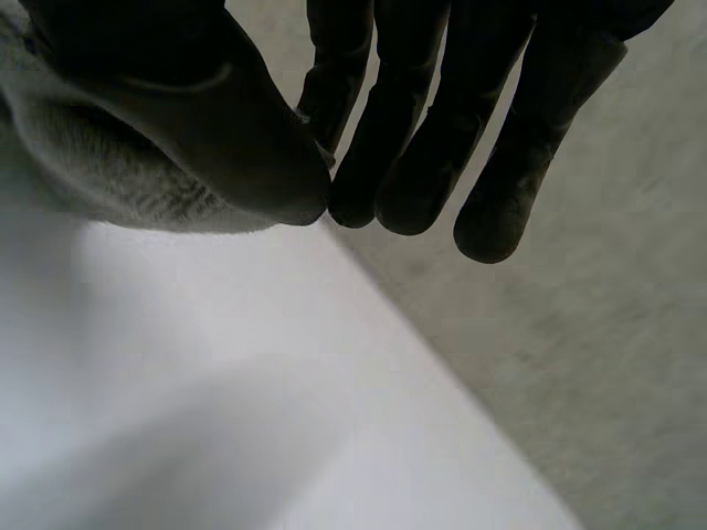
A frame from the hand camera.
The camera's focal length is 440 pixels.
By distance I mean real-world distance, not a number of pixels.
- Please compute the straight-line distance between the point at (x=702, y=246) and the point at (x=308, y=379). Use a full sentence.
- A string stretched from the point at (x=702, y=246) to the point at (x=308, y=379) would measure 50 centimetres.
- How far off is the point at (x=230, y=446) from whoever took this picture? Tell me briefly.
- The point at (x=230, y=446) is at a depth of 29 centimetres.
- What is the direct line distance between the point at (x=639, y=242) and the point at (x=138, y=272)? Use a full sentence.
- distance from the point at (x=639, y=242) to the point at (x=138, y=272) is roughly 58 centimetres
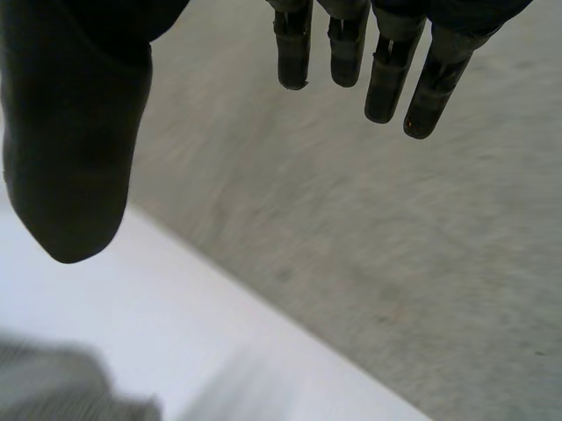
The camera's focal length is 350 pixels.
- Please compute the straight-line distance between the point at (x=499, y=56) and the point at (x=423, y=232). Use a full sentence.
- A string stretched from the point at (x=499, y=56) to the point at (x=423, y=232) would measure 31 centimetres.
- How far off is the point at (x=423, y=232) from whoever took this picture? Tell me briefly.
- The point at (x=423, y=232) is at a depth of 61 centimetres.
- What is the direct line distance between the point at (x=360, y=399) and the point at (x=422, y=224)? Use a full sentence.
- distance from the point at (x=360, y=399) to the point at (x=422, y=224) is roughly 31 centimetres
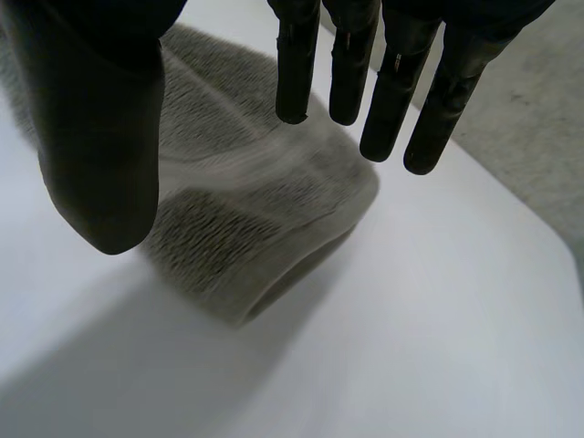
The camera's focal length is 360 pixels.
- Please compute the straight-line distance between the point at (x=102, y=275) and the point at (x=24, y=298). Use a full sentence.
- A string stretched from the point at (x=102, y=275) to the point at (x=24, y=298) would measure 3 centimetres.
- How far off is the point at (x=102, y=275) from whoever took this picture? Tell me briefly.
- The point at (x=102, y=275) is at a depth of 17 centimetres.
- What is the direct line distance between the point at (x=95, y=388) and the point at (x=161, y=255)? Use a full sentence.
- distance from the point at (x=95, y=388) to the point at (x=161, y=255) is roughly 7 centimetres
